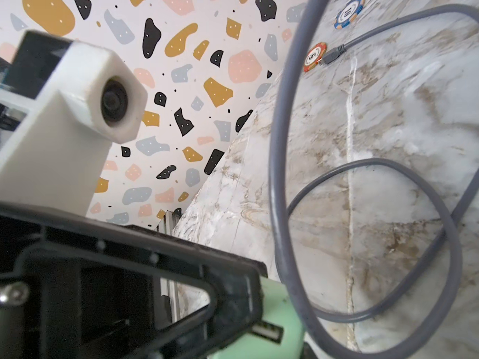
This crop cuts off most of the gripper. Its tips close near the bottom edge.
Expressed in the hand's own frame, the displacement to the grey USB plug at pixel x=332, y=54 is 4 inches right, 5 inches up and 11 inches forward.
